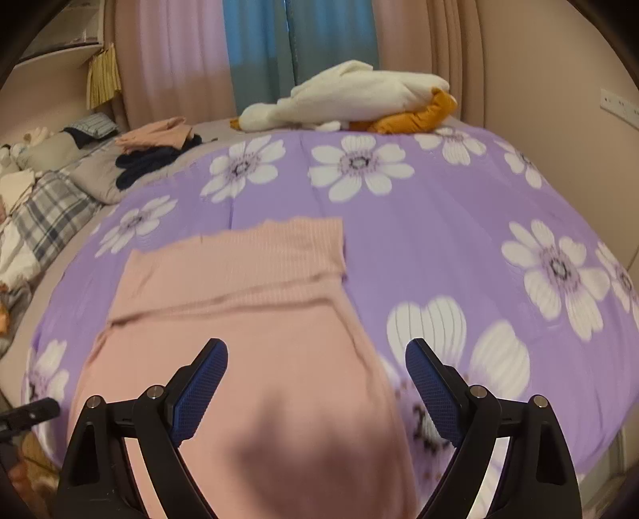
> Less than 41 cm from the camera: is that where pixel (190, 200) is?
No
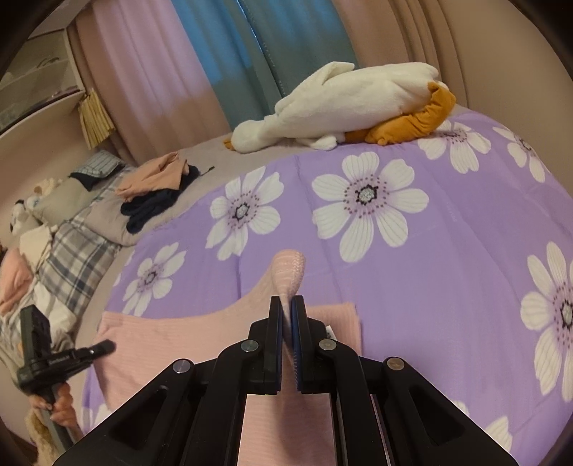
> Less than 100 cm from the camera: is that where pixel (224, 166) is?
Yes
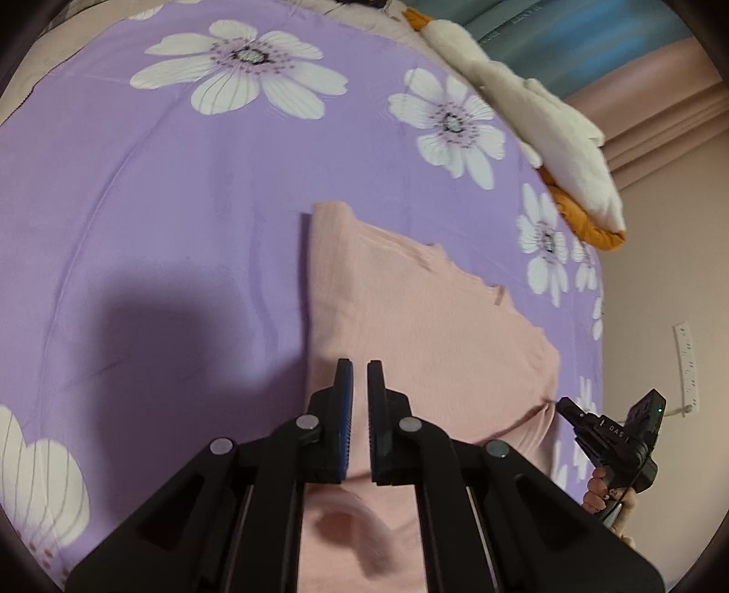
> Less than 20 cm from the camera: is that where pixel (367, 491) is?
Yes
